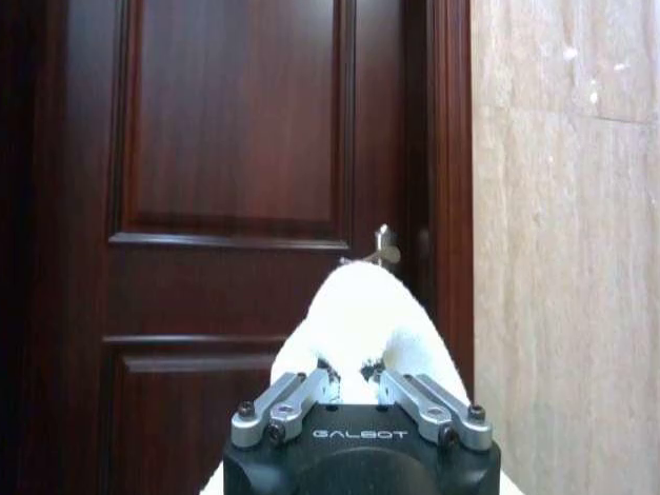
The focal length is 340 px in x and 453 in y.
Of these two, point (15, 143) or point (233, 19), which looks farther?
point (233, 19)

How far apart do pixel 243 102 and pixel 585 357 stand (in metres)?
0.765

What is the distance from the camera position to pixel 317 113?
0.705 metres

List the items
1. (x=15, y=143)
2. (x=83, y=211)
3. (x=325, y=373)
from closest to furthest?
(x=325, y=373) < (x=15, y=143) < (x=83, y=211)

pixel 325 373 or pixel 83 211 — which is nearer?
pixel 325 373

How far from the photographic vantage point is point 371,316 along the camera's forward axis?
20.8 cm

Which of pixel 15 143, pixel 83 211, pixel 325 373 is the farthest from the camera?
pixel 83 211

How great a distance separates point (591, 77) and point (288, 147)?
626 millimetres

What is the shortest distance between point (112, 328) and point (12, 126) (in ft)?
0.934

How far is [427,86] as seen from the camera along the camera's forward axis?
0.648m

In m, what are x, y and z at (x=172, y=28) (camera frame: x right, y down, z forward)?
(-0.308, -0.320, 0.671)

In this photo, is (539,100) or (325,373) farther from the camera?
(539,100)

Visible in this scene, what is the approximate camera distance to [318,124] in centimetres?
70.4

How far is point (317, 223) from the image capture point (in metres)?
0.693

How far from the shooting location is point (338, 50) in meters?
0.719

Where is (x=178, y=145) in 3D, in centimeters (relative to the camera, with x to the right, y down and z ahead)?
(-29.1, -14.6, 66.1)

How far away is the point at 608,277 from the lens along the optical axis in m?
0.673

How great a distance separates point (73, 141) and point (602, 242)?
1.024 meters

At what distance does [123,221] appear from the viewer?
635 millimetres

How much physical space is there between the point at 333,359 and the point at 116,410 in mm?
596

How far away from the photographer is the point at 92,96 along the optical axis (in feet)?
2.095

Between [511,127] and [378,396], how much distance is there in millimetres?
623

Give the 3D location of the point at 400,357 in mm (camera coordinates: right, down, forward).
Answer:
(44, 51, 211)
